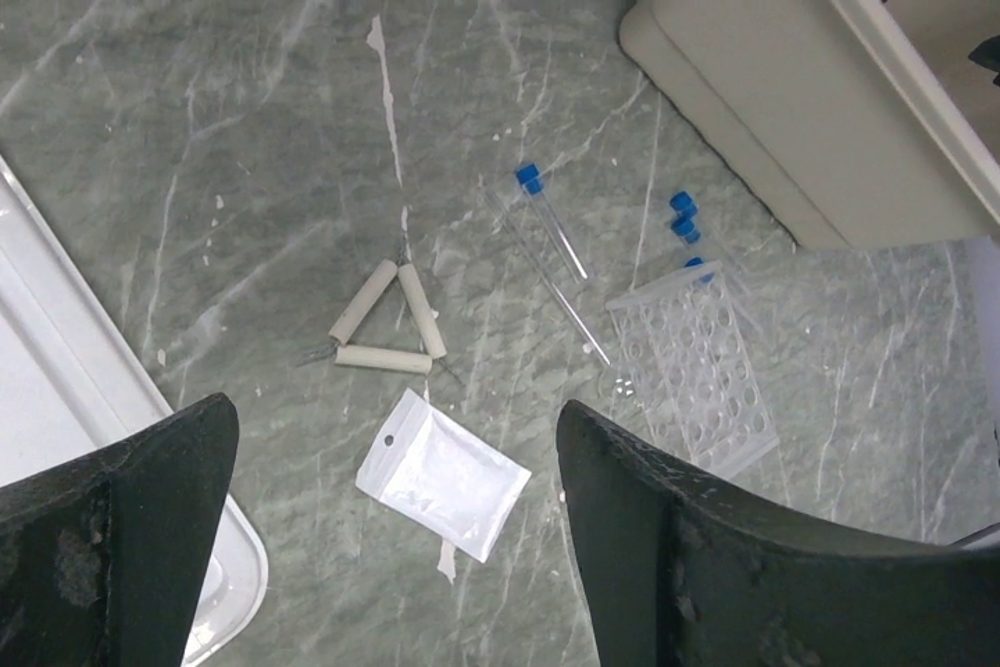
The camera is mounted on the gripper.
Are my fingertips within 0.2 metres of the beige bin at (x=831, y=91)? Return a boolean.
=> False
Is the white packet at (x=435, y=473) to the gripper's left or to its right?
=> Right.
